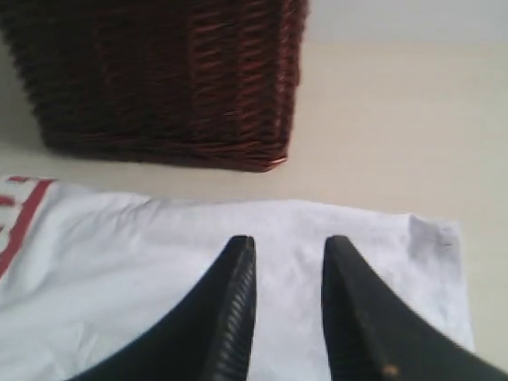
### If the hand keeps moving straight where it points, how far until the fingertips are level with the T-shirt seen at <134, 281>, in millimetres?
~230 millimetres.

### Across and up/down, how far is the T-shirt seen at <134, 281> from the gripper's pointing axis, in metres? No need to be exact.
Left 0.13 metres, then down 0.18 metres.

